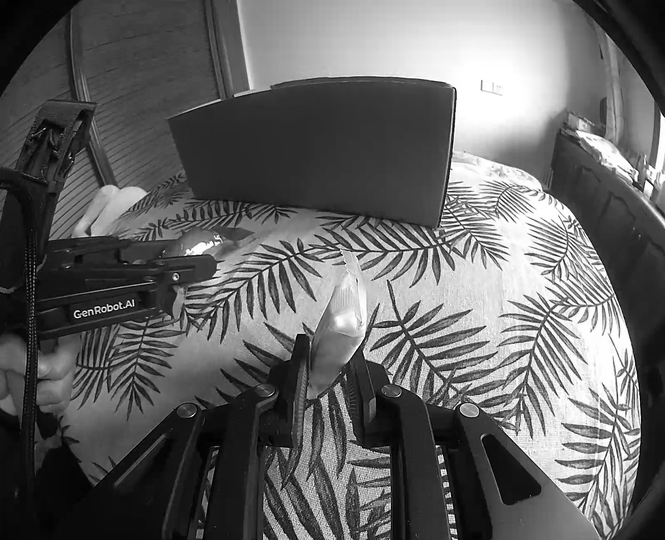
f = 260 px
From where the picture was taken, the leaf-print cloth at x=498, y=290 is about 15 cm away.
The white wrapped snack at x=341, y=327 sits 8 cm from the camera.
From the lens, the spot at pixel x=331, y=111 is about 17 cm away.
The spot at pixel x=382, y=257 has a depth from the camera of 19 cm.
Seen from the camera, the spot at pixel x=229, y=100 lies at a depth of 18 cm.
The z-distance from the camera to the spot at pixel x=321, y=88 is 15 cm.
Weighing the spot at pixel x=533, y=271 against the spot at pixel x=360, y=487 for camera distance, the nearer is the spot at pixel x=360, y=487.
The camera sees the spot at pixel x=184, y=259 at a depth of 14 cm.
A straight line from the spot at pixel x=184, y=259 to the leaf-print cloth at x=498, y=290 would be 21 cm long.
